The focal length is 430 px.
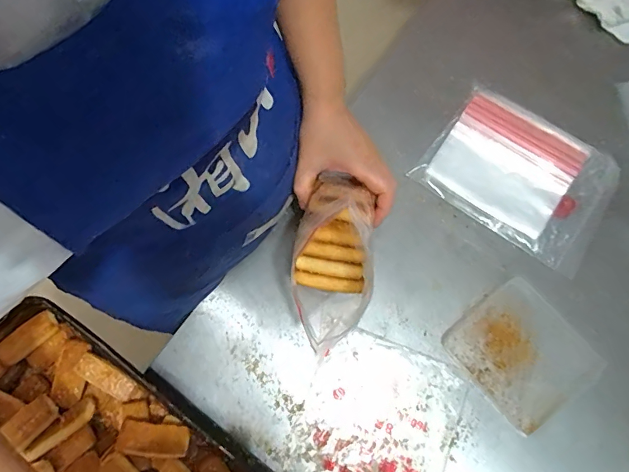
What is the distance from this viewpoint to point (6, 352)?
1.628 feet

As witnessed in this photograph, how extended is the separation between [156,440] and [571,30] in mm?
781

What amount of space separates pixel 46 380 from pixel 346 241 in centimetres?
40.1

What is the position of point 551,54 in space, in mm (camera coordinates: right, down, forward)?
(352, -271, 663)

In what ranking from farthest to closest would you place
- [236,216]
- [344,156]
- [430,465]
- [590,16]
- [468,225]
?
[590,16], [468,225], [430,465], [344,156], [236,216]

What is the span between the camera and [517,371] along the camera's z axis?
52.1 centimetres

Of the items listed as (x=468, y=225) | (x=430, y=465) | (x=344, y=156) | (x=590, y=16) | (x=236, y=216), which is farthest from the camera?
(x=590, y=16)

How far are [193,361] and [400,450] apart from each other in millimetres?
267

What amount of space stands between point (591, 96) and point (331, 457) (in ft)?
1.948

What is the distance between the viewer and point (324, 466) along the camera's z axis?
500mm

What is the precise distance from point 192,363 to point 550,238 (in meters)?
0.473

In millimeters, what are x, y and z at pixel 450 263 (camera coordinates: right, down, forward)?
(172, 35, 560)

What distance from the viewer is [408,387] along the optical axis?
52.2cm

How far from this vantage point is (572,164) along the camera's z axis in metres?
0.564

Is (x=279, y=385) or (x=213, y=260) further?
(x=279, y=385)

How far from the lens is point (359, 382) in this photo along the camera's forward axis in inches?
20.55

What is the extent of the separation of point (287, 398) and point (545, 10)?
2.242ft

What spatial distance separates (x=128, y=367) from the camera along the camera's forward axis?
48.4 cm

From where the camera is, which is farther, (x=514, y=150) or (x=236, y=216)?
(x=514, y=150)

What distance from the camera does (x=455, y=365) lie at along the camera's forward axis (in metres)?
0.527

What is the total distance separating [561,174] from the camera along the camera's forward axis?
1.845 ft

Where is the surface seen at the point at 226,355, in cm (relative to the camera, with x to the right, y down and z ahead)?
(-11.0, 14.8, 53.3)

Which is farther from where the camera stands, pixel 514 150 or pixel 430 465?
pixel 514 150
